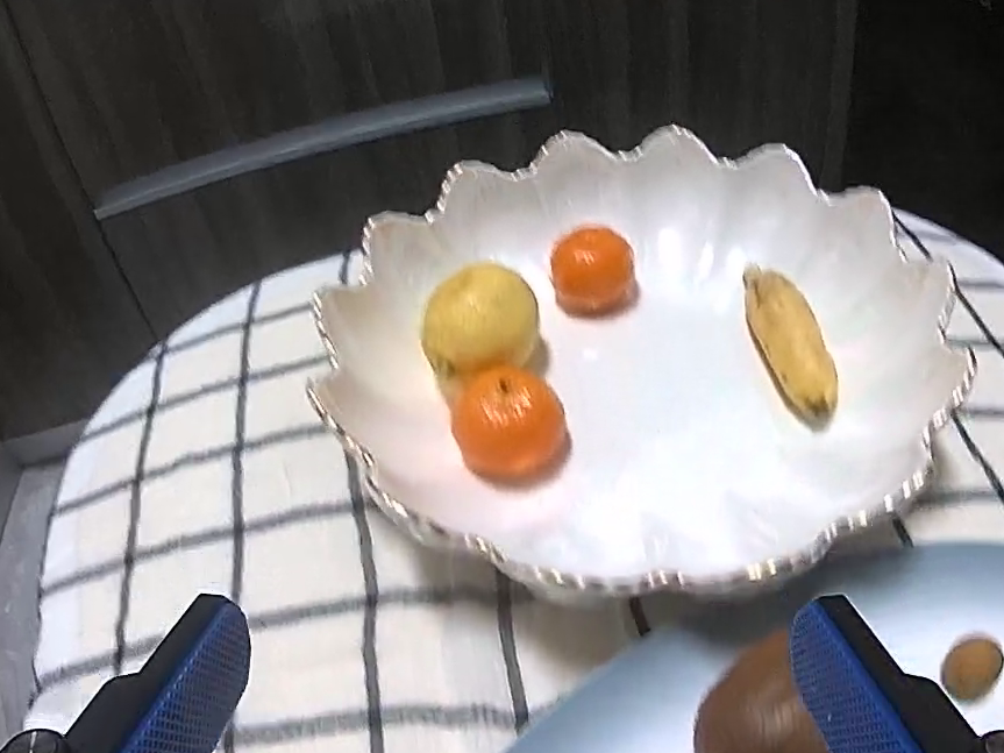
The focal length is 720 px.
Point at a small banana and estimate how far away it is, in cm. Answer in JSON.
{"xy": [789, 346], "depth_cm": 31.4}
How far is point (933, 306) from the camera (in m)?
0.278
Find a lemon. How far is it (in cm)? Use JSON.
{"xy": [481, 318], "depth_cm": 31.2}
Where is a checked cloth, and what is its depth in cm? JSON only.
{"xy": [294, 683], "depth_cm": 25.9}
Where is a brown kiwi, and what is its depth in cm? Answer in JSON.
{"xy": [754, 750], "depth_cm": 17.6}
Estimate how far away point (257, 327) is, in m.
0.426
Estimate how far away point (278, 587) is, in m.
0.293
